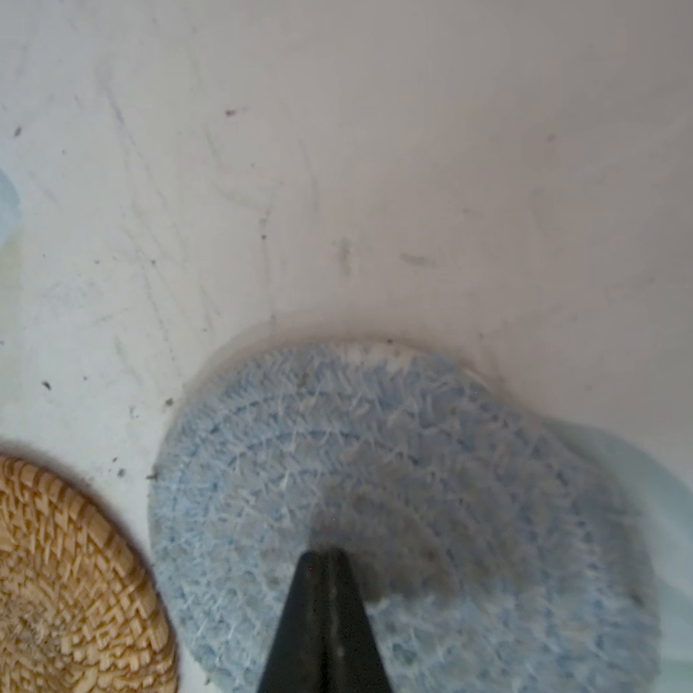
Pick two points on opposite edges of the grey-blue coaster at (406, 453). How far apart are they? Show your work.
Real size ≈ 10.9 cm
Opposite edges: (149, 516), (635, 516)
Size in the image = 635 - 149 = 486 px
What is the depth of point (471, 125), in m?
0.074
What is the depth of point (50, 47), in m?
0.096
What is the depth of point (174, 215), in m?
0.096
